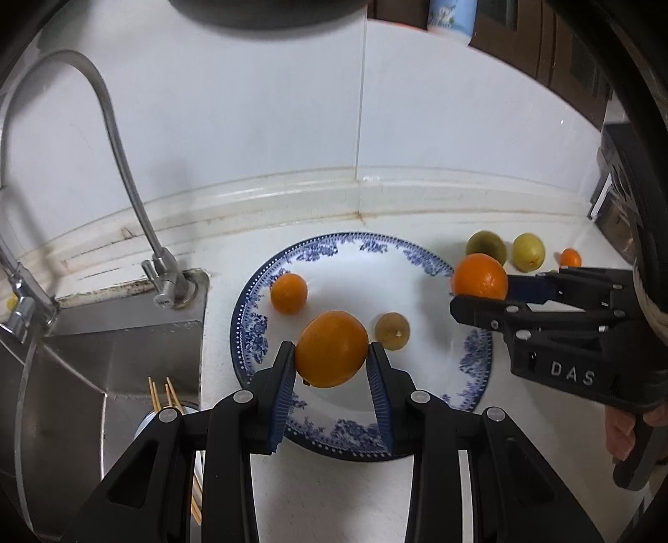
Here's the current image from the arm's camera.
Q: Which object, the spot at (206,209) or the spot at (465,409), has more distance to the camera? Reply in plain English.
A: The spot at (206,209), it's more distant.
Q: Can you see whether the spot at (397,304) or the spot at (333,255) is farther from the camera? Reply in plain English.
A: The more distant is the spot at (333,255).
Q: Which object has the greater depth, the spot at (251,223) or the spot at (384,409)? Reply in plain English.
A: The spot at (251,223) sits farther back.
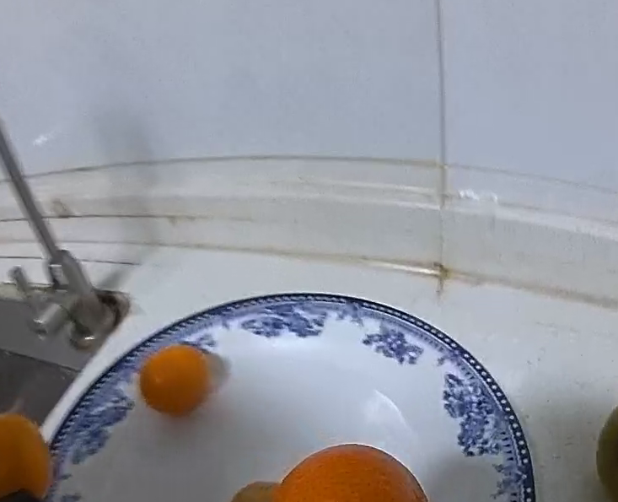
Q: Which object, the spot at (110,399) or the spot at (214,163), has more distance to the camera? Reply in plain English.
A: The spot at (214,163), it's more distant.
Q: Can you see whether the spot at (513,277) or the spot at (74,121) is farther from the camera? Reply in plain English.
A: The more distant is the spot at (74,121).
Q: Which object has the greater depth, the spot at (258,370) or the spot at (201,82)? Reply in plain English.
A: The spot at (201,82) sits farther back.
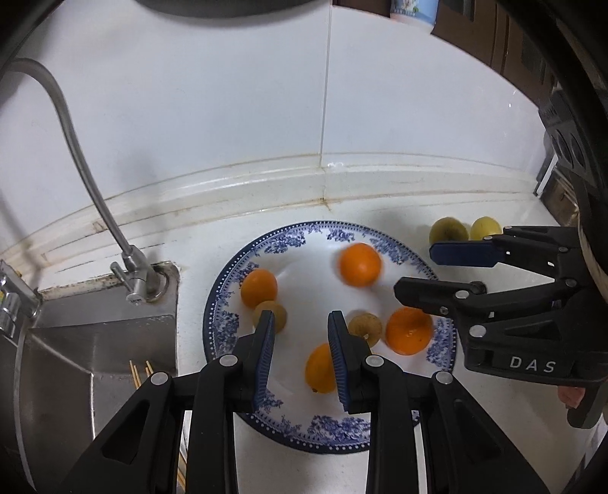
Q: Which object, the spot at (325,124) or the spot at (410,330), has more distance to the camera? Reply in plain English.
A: The spot at (325,124), it's more distant.
